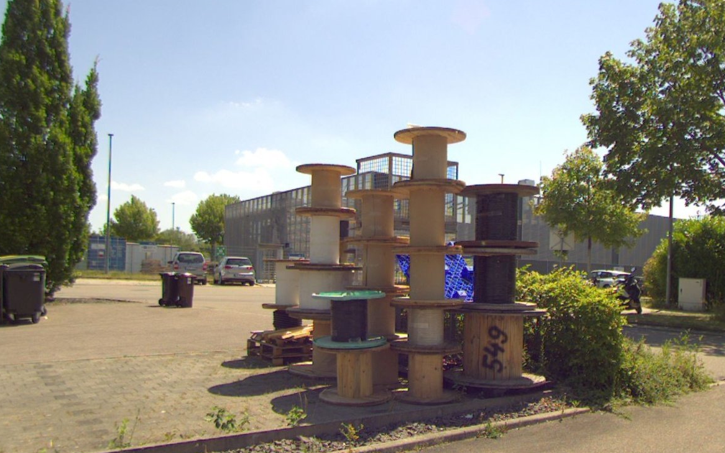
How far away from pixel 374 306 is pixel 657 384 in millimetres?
3623

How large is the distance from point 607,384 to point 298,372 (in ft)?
12.3

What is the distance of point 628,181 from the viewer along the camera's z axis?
1694 cm

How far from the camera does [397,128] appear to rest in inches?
265

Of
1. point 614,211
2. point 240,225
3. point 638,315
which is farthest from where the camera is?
point 240,225

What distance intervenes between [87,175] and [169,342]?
10.4 m

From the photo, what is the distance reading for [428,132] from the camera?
6.69 m

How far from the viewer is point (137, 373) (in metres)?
7.33

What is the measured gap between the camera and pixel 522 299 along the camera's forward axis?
7.93 meters

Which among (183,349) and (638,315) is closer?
(183,349)

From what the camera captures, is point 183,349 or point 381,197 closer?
point 381,197

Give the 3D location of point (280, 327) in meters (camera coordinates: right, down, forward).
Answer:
(-1.16, 1.39, 8.68)

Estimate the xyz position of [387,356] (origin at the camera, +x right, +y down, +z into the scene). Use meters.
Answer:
(0.31, 1.50, 7.22)

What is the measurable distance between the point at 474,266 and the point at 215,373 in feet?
11.0

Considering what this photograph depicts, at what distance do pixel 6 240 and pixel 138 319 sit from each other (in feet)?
19.9

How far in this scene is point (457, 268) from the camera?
27.4 feet

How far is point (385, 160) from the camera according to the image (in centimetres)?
823

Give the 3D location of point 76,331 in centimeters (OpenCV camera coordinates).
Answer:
(-513, 183, 1113)

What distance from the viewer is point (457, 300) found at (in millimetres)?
6911

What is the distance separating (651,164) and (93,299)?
15.9 metres

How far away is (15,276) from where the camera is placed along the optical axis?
1285cm

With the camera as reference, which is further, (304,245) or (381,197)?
(304,245)

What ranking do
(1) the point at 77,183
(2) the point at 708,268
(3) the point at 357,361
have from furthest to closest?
(2) the point at 708,268
(1) the point at 77,183
(3) the point at 357,361
